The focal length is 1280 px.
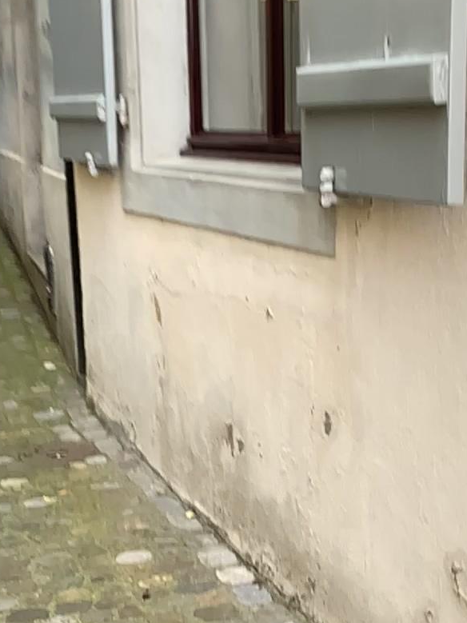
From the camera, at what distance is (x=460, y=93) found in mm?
2056

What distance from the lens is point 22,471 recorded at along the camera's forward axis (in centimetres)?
393

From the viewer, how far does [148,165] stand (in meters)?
3.70

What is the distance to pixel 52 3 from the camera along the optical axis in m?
4.10

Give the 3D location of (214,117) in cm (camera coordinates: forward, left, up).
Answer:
(416, 6, 62)

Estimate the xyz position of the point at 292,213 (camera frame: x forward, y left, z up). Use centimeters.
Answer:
(279, -13, 21)

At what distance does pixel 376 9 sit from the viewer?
2298 millimetres

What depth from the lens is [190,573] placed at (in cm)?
321

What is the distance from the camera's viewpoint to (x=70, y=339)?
16.2 ft

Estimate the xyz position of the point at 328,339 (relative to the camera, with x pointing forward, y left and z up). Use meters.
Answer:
(2.71, -0.20, -0.06)

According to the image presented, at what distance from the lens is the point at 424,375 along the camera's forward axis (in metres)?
2.36

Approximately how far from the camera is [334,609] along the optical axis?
286 centimetres
